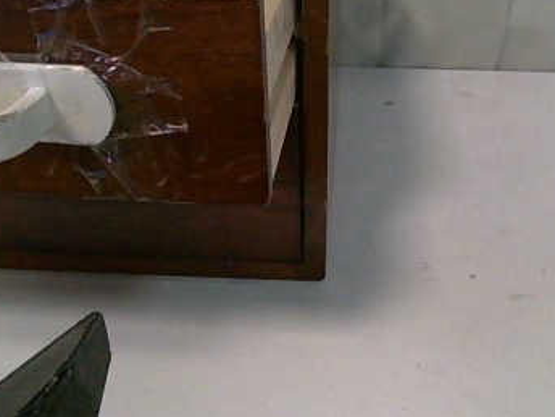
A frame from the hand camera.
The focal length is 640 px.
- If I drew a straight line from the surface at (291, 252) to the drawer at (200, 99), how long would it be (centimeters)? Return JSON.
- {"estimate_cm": 17.3}
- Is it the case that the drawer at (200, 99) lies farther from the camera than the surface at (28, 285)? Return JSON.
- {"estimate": false}
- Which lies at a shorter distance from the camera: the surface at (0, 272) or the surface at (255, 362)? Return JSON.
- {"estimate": "surface at (255, 362)"}
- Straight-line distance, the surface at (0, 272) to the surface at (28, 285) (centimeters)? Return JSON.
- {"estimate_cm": 2.5}
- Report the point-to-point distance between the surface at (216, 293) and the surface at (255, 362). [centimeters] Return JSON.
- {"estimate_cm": 5.9}
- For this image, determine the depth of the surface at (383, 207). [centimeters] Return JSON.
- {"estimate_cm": 45.3}
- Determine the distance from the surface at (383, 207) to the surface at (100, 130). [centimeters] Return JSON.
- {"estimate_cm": 26.7}
